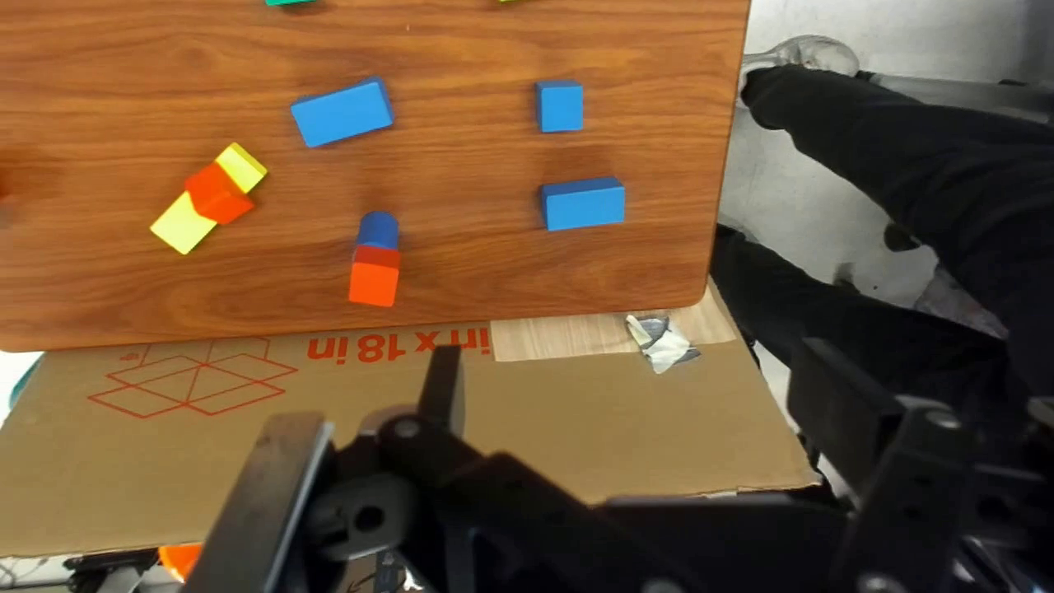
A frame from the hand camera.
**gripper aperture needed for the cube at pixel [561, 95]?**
about 3.1 centimeters

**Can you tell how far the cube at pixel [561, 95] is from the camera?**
about 40.4 centimeters

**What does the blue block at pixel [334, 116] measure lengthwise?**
about 6.1 centimeters

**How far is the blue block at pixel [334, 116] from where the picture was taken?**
about 39.3 centimeters

